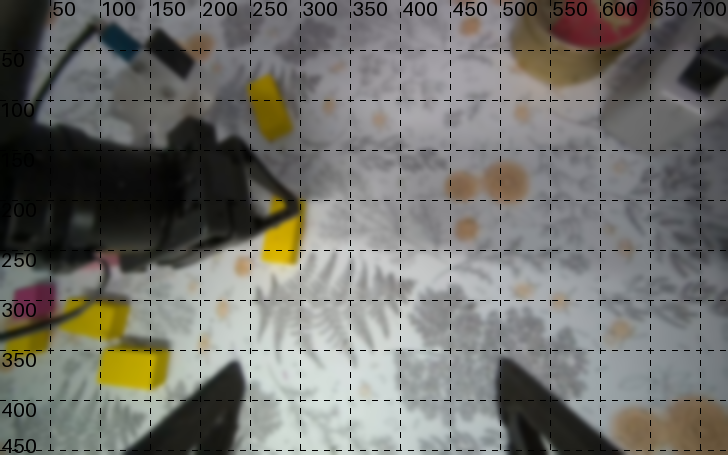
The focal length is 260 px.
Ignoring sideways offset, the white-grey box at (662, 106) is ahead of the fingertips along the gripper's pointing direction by 150 millimetres.
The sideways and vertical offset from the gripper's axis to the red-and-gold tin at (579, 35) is 174 millimetres to the right and 128 millimetres up.
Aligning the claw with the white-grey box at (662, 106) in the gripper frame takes 221 millimetres to the right and 80 millimetres up.
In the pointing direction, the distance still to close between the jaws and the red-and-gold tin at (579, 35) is 195 millimetres.
